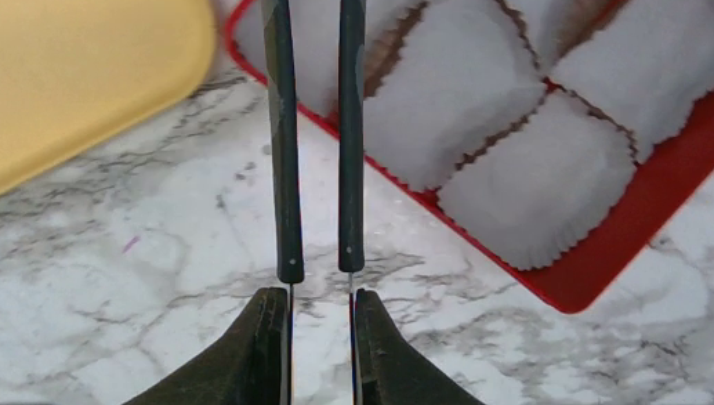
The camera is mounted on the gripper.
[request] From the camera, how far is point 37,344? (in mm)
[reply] 307 millimetres
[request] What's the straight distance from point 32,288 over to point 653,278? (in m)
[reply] 0.340 metres
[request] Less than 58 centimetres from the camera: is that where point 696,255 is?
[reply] Yes
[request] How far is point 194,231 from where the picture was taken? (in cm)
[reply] 30.0 centimetres
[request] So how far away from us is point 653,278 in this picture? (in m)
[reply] 0.348 metres
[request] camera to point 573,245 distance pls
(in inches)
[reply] 12.1 inches
